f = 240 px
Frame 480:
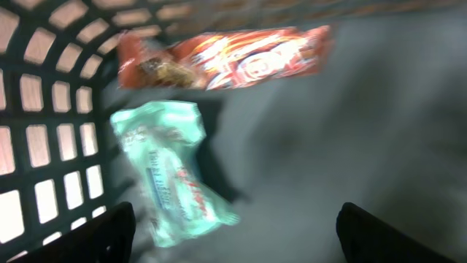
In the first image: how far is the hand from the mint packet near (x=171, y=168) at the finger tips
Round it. 8 cm.
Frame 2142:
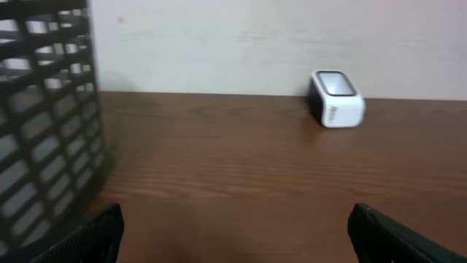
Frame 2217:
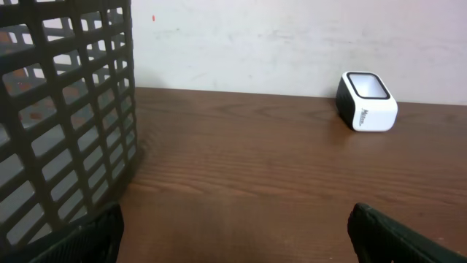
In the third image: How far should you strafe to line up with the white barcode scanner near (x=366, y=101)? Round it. 24 cm to the right.
